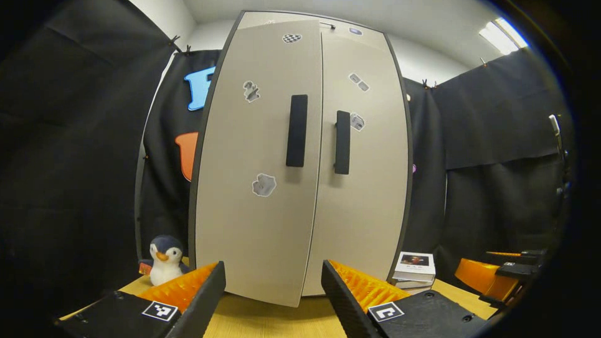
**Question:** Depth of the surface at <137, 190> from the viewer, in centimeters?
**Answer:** It's 79.2 centimeters away.

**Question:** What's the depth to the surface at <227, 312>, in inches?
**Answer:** Approximately 17.0 inches.

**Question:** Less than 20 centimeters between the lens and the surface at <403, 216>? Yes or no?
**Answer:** no

